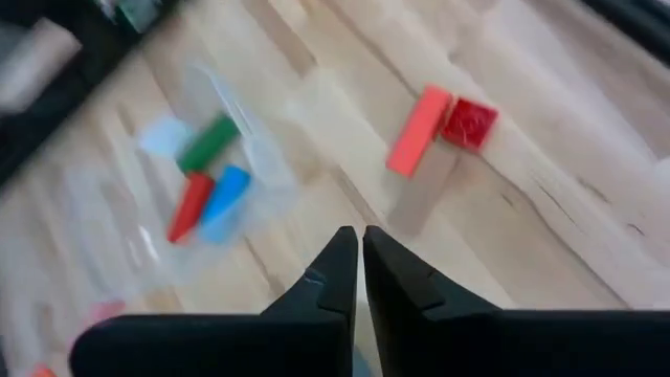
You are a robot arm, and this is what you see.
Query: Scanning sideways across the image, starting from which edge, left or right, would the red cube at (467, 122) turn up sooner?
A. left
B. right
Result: B.
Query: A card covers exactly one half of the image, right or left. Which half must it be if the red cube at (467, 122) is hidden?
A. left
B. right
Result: B.
